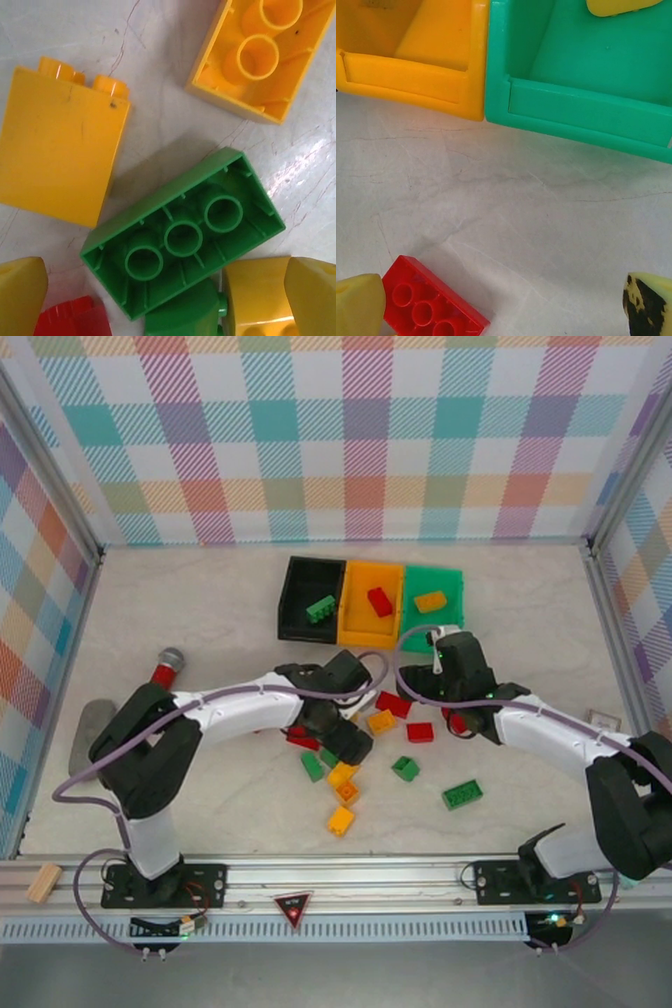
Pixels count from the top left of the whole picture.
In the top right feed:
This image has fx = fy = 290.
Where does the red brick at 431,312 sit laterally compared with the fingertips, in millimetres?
39 left
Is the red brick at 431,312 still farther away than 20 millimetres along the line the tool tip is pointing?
Yes.
